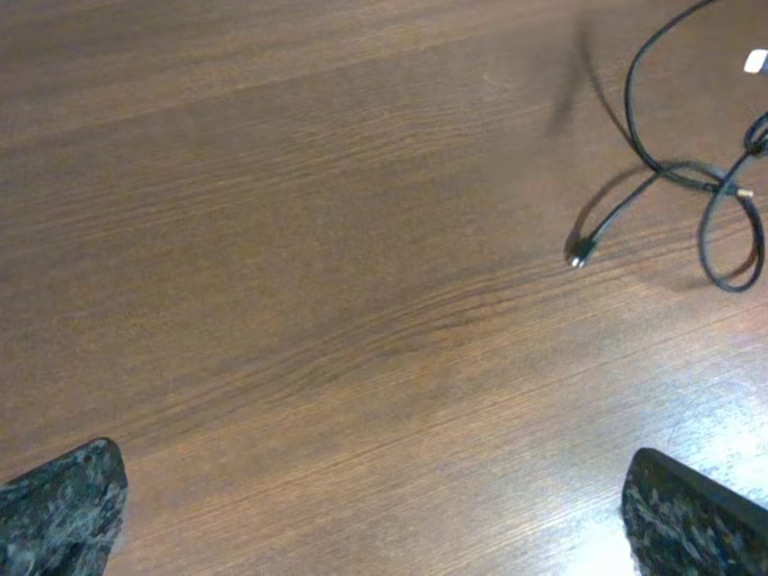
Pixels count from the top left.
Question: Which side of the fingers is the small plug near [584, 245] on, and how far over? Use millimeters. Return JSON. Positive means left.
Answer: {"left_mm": -184}

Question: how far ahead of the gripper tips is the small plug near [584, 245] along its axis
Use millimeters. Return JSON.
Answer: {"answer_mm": 377}

